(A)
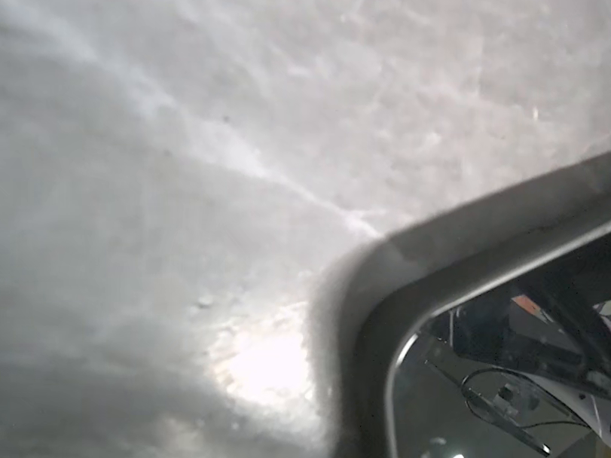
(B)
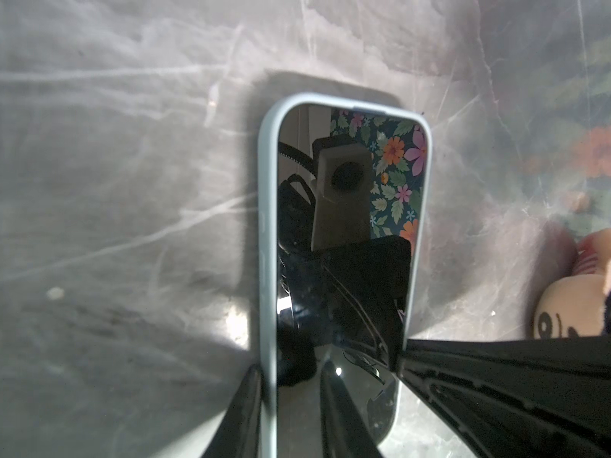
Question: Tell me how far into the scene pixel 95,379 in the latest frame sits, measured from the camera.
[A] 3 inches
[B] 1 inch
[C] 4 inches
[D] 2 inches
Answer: A

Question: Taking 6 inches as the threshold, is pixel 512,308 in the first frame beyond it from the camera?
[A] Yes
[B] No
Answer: B

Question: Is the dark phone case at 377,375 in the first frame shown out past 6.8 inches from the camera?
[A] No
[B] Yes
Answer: A

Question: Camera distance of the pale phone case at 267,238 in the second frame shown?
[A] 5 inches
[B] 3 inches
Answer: B

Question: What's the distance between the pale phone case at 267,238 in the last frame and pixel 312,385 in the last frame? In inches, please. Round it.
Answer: 2 inches.

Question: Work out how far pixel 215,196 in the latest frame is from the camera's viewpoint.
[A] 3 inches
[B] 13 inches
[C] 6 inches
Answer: A

